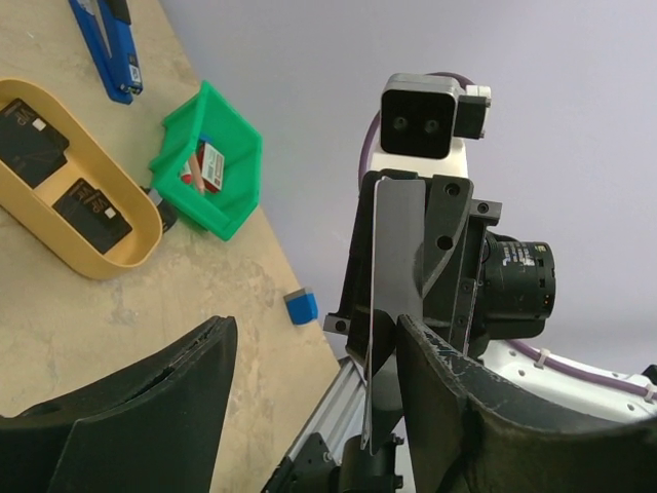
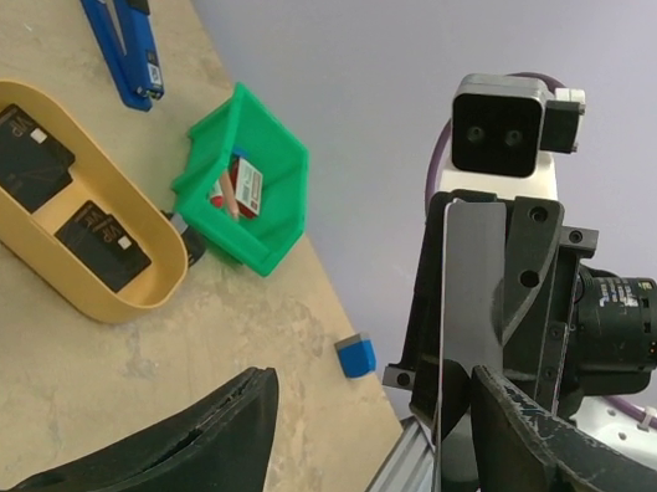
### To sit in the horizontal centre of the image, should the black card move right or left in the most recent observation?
right

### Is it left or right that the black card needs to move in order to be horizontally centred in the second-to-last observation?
right

